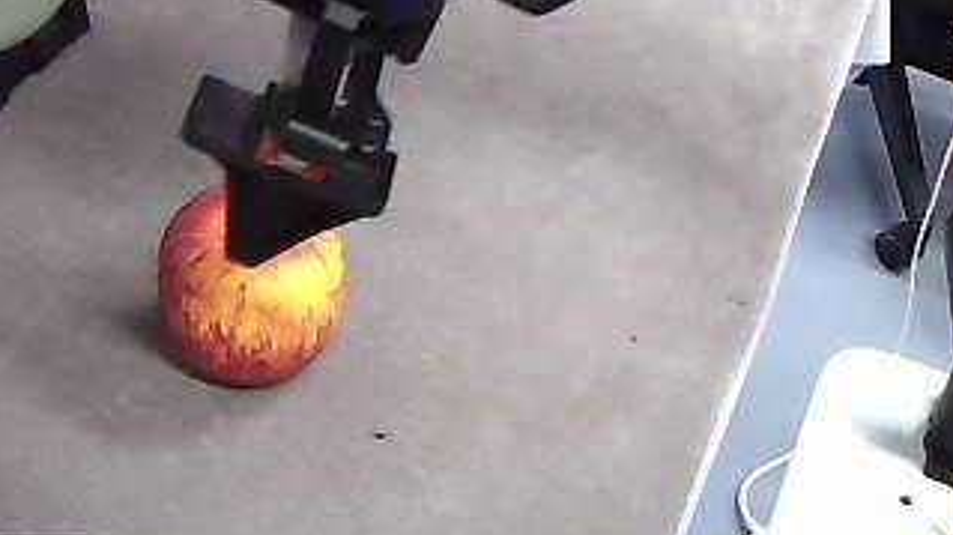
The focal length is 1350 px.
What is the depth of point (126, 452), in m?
0.53
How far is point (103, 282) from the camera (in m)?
0.58
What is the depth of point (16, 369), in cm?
54.1
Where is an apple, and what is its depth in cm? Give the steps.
Pixel: (246, 327)
Endpoints: (160, 258), (332, 328)
Span in the image = √((332 − 160)² + (328 − 258)²) = 186 px
Real span ≈ 6.8 cm
Depth = focal length × real span ÷ span in the image = 1350 × 6.8 ÷ 186 = 49.4 cm
